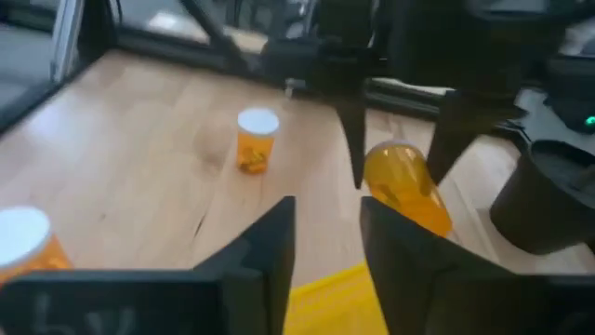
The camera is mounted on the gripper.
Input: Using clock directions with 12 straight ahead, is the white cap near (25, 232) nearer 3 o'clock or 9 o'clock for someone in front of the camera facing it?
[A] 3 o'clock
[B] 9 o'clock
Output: A
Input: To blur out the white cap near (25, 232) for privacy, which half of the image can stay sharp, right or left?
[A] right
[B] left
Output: A
